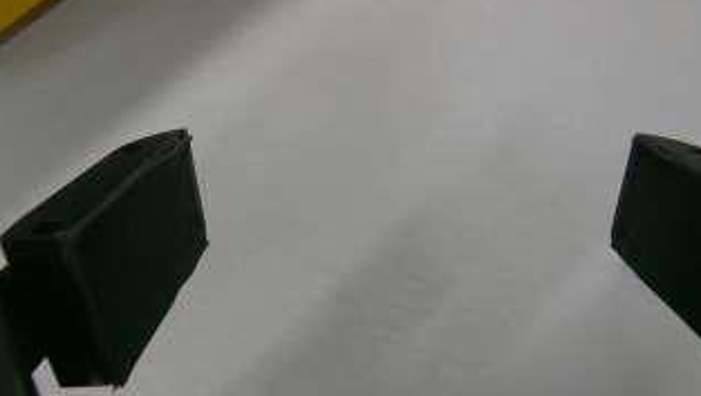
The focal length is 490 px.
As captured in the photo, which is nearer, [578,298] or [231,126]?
[578,298]

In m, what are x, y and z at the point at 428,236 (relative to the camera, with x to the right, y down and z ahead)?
(0.025, 0.012, 0.152)

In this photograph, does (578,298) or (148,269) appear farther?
(578,298)

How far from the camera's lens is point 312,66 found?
0.595 ft

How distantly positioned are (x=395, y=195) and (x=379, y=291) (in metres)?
0.03

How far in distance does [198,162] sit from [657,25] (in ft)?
0.55

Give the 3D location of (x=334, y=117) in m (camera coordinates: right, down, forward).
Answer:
(-0.005, -0.028, 0.172)

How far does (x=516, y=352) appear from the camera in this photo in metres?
0.14

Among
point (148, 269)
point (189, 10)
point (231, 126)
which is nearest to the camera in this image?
point (148, 269)

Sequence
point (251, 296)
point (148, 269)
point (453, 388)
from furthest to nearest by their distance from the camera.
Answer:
point (251, 296) > point (453, 388) > point (148, 269)

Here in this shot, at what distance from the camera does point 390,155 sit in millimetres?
164

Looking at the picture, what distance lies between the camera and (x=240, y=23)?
0.20 m

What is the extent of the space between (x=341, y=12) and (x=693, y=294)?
0.15 m

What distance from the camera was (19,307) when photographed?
0.07 metres

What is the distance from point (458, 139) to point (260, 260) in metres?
0.08

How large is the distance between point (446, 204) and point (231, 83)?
0.09m

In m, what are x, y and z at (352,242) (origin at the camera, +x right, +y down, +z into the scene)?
(0.001, 0.014, 0.156)

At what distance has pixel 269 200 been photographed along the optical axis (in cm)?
16.7

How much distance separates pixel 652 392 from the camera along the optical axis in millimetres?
125

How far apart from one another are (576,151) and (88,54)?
0.19 metres

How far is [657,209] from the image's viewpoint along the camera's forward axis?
0.08 metres

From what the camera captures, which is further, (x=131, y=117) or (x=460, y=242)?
(x=131, y=117)

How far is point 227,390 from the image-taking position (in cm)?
14.9
